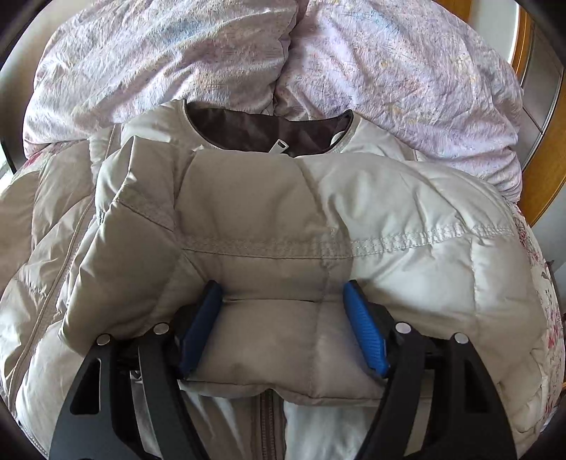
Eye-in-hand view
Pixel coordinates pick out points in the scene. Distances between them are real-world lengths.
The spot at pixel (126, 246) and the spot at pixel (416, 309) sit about 0.136 m from each other.
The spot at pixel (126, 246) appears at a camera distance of 0.068 m.
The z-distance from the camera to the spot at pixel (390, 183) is 0.117 m.
